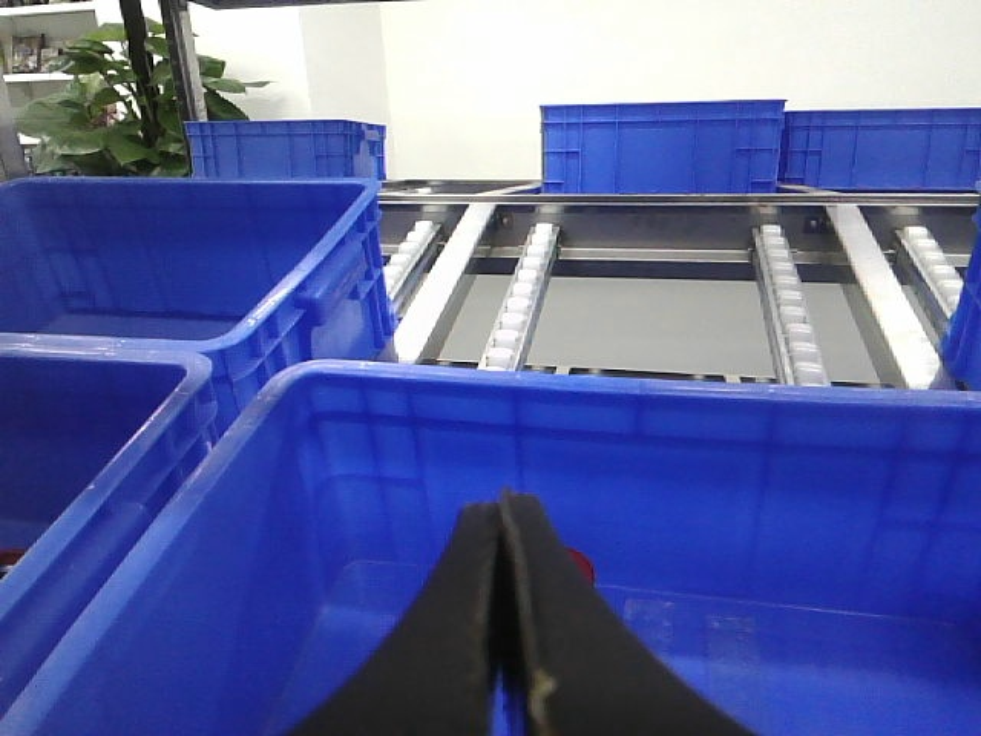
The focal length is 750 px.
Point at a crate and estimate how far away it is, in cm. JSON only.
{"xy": [662, 146], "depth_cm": 122.6}
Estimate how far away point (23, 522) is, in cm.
56.4
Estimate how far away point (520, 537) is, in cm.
9.9
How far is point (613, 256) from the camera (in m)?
1.00
